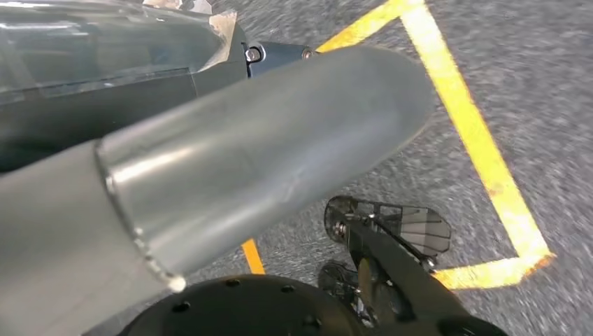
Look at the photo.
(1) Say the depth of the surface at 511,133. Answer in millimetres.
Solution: 130 mm.
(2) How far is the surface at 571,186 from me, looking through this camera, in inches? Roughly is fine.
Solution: 5 in.
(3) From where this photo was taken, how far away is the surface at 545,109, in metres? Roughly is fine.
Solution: 0.12 m.
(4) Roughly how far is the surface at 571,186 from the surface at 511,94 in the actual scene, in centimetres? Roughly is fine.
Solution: 4 cm.
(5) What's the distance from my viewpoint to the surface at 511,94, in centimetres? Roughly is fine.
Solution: 13 cm.
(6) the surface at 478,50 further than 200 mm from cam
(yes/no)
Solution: No.
